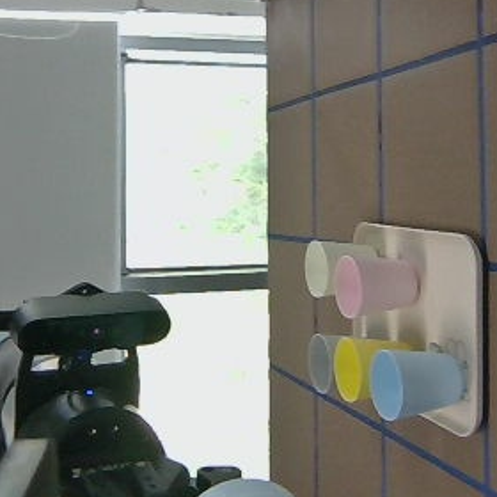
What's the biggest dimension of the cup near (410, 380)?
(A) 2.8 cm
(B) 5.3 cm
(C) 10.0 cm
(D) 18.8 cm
C
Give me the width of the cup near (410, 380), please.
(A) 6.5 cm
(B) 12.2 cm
A
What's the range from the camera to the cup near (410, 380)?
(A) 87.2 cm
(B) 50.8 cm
A
